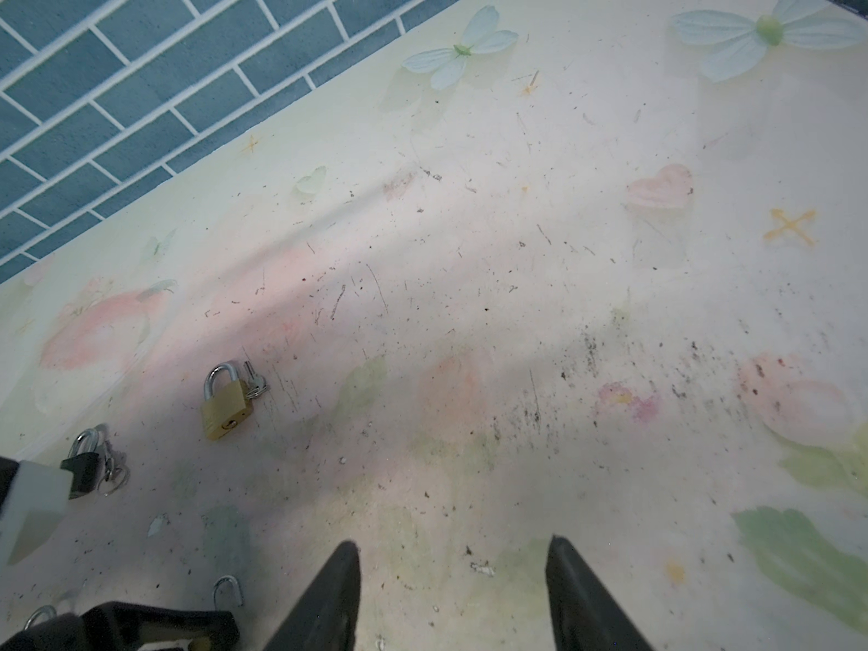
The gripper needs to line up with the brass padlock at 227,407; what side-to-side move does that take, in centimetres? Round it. Approximately 15 centimetres to the left.
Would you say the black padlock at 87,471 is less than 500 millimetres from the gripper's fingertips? yes
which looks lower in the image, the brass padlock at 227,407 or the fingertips The fingertips are lower in the image.
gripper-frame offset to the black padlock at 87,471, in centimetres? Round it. The gripper should go 27 centimetres to the left, 12 centimetres down and 16 centimetres forward.
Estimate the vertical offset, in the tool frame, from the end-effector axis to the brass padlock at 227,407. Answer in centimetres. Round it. Go 7 centimetres down.
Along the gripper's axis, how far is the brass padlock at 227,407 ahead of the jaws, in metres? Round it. 0.16 metres along the approach axis.
